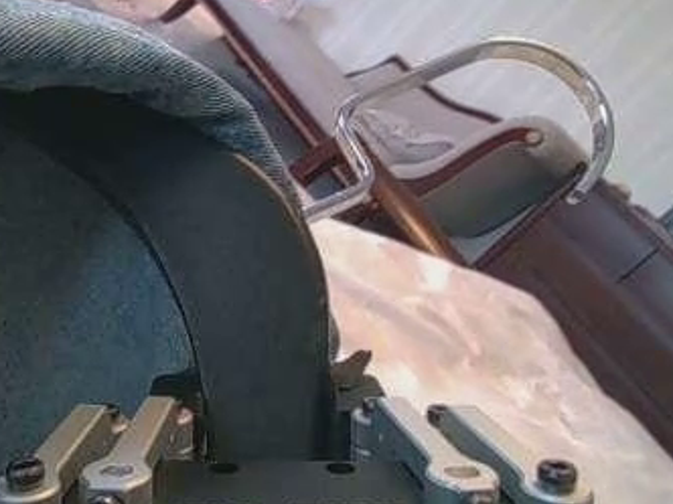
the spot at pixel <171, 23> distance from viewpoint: 12.7 feet
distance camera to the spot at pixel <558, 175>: 9.9 feet
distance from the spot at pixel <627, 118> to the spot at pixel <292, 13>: 5.2 feet
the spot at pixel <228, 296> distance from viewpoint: 0.6 feet
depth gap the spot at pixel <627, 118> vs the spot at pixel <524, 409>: 7.8 feet
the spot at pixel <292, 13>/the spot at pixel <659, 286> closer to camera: The spot at pixel <659, 286>
